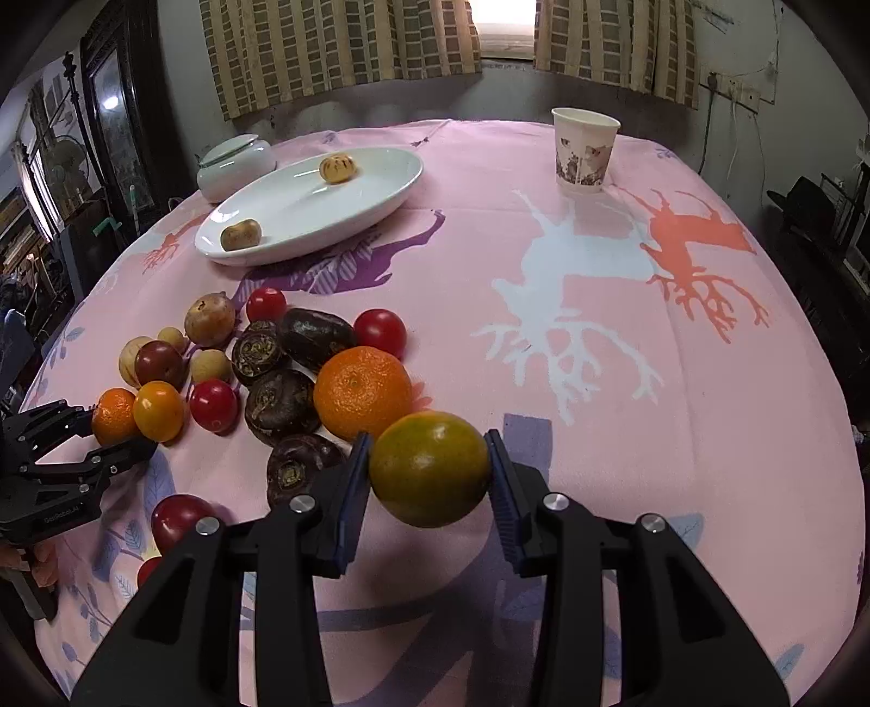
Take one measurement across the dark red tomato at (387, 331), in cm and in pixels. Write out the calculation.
Real size ≈ 2.9 cm
Opposite edges: (355, 321), (406, 338)
Apparent size = √((406 − 355)² + (338 − 321)²) = 54 px
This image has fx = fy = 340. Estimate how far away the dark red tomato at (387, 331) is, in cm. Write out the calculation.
Depth = focal length × real size / apparent size = 340 × 2.9 / 54 = 18.3 cm
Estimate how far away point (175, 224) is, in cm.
40.3
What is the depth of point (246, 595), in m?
0.105
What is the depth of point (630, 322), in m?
0.177
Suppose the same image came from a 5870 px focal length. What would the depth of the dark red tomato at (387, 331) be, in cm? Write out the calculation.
Depth = focal length × real size / apparent size = 5870 × 2.9 / 54 = 315.2 cm
